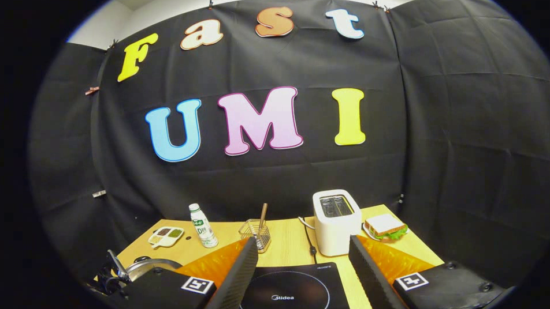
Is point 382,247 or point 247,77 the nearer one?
point 382,247

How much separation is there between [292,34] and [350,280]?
1177mm

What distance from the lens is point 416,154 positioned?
2.606 ft

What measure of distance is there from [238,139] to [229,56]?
0.484 meters

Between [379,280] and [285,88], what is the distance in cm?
87.4

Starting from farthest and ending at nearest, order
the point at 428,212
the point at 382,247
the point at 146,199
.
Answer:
the point at 146,199 → the point at 428,212 → the point at 382,247

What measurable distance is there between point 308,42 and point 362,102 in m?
0.459

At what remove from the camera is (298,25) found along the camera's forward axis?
75.8 centimetres

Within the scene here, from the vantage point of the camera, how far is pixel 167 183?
879 millimetres

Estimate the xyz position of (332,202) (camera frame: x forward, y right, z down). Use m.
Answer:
(0.570, 0.187, 0.179)

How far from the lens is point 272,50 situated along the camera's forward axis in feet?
2.589

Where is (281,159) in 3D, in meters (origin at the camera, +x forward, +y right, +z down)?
(0.883, 0.029, 0.030)

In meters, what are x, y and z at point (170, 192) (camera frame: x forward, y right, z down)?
(0.887, -0.589, 0.233)

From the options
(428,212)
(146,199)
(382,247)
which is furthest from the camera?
(146,199)

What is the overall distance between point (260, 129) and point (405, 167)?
0.854 metres

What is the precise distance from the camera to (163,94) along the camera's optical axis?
2.607 feet

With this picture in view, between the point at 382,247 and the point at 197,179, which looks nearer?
the point at 382,247

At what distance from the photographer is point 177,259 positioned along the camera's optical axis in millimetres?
525

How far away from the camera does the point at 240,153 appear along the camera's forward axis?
879 mm

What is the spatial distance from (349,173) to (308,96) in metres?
0.488

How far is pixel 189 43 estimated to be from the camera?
75.8 centimetres

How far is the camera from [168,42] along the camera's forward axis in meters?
0.738

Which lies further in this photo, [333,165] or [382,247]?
[333,165]
